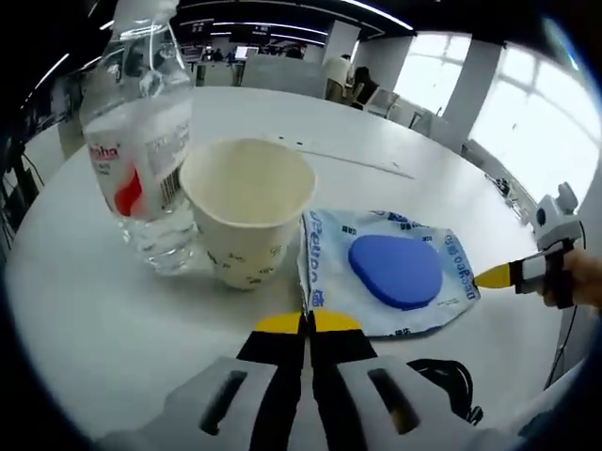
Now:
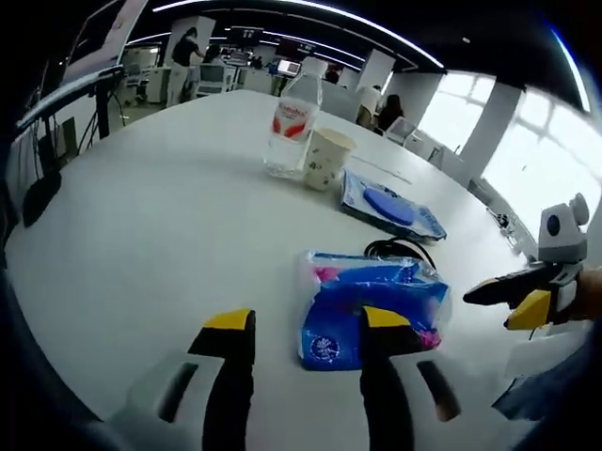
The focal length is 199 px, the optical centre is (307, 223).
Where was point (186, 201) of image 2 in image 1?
out of view
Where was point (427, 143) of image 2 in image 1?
[406, 108]
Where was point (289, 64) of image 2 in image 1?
[246, 49]
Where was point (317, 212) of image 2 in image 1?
hidden
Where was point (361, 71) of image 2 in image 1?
[325, 45]
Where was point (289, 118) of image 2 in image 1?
[103, 175]
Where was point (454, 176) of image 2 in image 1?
[446, 143]
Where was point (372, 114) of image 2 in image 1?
[344, 86]
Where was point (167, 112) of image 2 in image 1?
[77, 156]
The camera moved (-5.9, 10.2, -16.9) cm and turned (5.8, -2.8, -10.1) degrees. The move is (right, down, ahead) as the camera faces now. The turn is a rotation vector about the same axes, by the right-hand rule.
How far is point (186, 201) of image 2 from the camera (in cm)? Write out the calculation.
Match in image 1: out of view, so can't triangulate
Estimated depth ≈ 19.2 cm
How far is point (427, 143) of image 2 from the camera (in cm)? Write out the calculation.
Match in image 1: (406, 108)
Lens distortion: too large to triangulate
Estimated depth ≈ 308.7 cm
